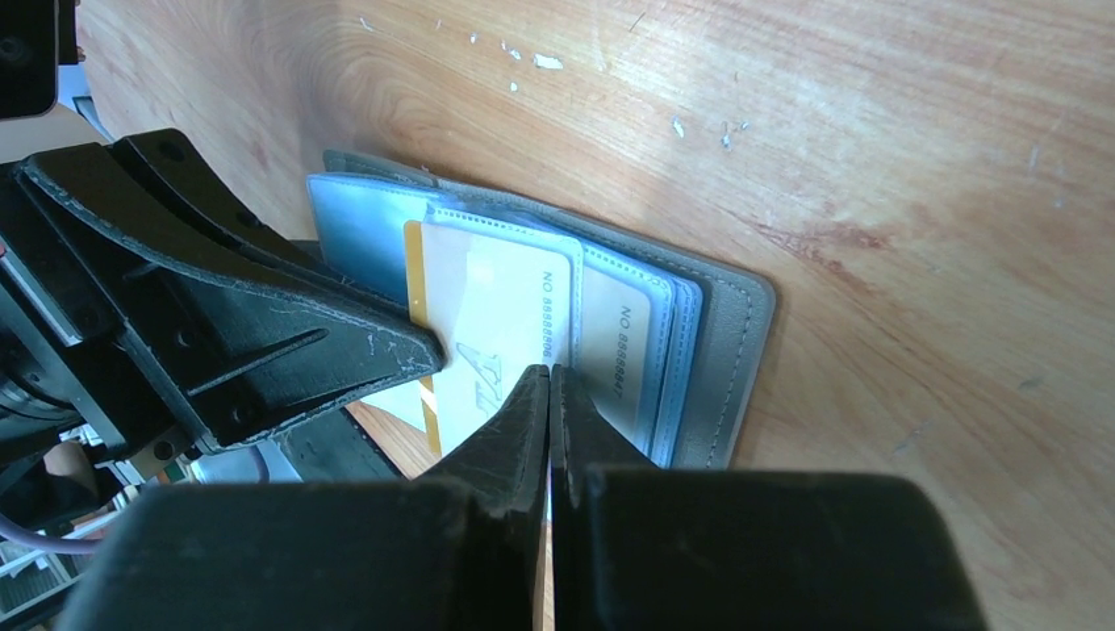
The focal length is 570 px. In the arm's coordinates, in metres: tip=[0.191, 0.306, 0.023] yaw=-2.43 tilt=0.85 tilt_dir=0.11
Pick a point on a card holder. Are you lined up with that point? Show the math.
Card holder: at (736, 292)
Where the gripper would land, going straight down: (571, 357)
Error right in the picture ~ 0.047 m
Error up in the picture ~ 0.035 m
Picture right, in the arm's axes = (cos(yaw), sin(yaw)) = (cos(-2.43), sin(-2.43)) = (-0.757, -0.653)
Picture up, in the arm's axes = (-sin(yaw), cos(yaw)) = (0.653, -0.757)
Move = error right * picture right + error up * picture up = 0.047 * (-0.757, -0.653) + 0.035 * (0.653, -0.757) = (-0.013, -0.057) m
Goal = tip + move = (0.191, 0.306) + (-0.013, -0.057) = (0.178, 0.249) m
Distance to move = sqrt((-0.013)**2 + (-0.057)**2) = 0.058 m
Lined up (within 0.02 m)? 0.058 >= 0.02, so no
